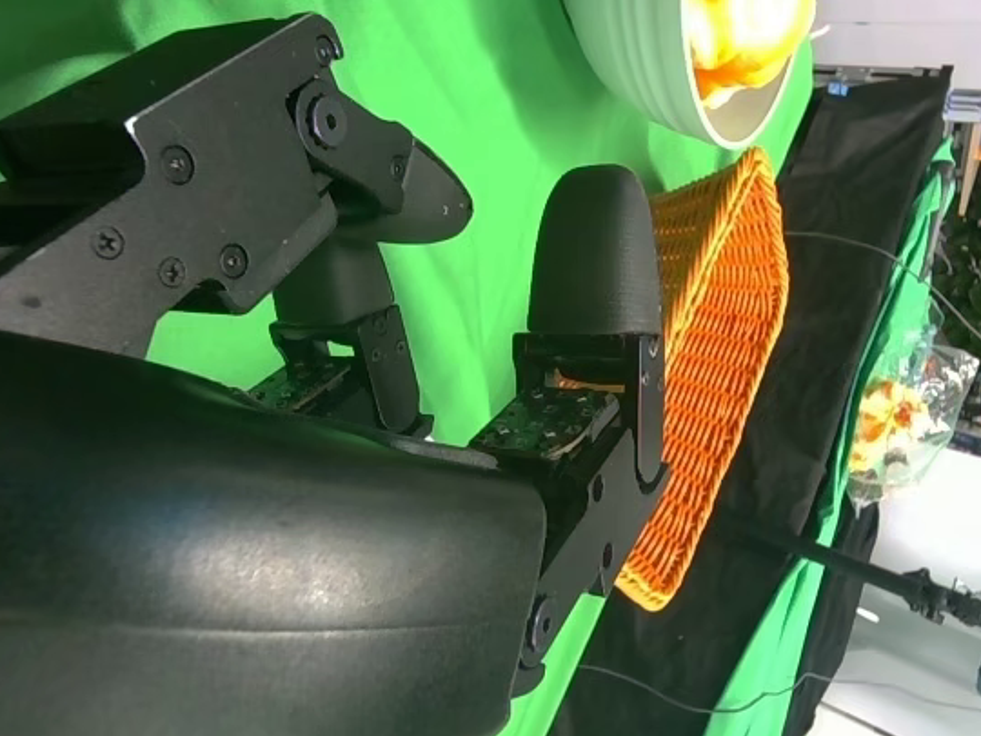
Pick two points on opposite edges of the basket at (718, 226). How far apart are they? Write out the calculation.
Actual size ≈ 27.8 cm
Opposite edges: (691, 560), (726, 169)
Size in pixels = sqrt((726 - 691)^2 + (560 - 169)^2) = 393 px
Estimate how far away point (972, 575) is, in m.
1.726
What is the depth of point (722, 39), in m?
0.362
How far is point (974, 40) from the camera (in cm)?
240.8
